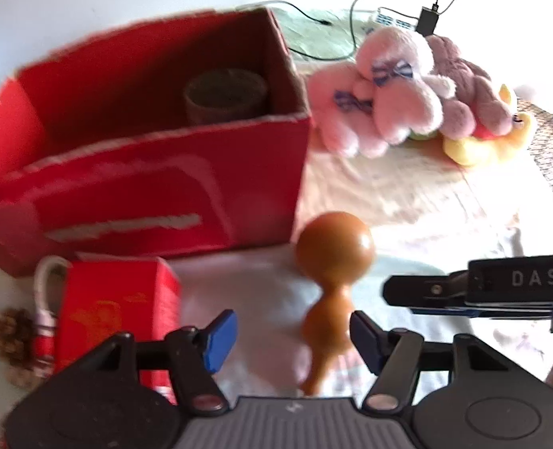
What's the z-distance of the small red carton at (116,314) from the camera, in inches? 6.8 in.
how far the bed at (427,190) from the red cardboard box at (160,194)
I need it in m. 0.264 m.
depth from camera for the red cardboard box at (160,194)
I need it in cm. 16.6 cm.
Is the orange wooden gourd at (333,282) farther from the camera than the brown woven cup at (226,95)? No.
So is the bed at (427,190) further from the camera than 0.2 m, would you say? Yes.
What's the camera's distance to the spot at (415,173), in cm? 30.4 cm.
